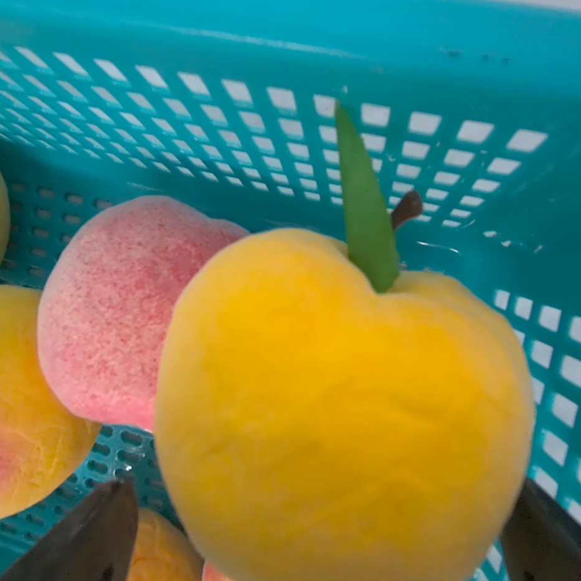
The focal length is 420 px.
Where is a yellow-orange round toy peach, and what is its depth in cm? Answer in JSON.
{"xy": [339, 424], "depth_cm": 6.9}
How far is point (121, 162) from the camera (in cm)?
17.0
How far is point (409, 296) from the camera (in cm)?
7.9
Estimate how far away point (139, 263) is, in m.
0.12
